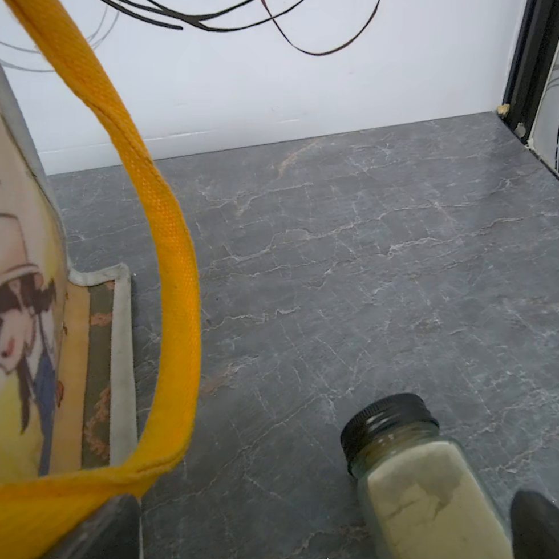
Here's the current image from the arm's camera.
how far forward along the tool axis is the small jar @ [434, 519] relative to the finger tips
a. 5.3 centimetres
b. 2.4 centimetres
b.
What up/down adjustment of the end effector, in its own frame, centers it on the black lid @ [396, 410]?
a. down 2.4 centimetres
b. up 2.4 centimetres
a.
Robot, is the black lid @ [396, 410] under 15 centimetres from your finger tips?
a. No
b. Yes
b.
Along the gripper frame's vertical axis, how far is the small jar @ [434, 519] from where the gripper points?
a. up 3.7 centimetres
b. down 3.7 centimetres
b.
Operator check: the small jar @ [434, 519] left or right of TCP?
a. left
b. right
b.
